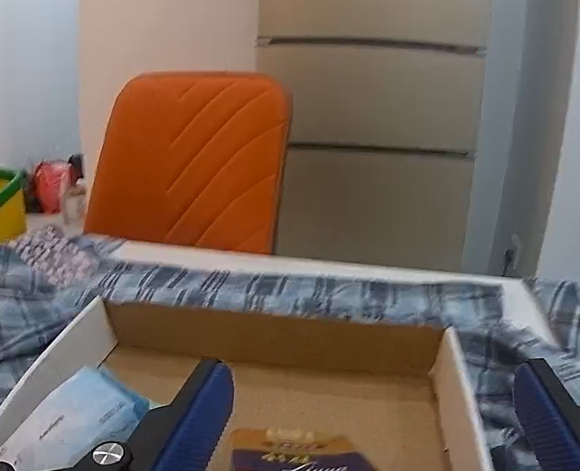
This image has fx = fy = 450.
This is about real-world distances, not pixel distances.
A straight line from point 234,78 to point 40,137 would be 2975 mm long.
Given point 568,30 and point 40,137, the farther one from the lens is point 40,137.
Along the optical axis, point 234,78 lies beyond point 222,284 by 99 mm.
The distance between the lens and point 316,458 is 148 mm.
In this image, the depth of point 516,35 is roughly 1257 mm.
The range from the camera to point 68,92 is 2934 mm.
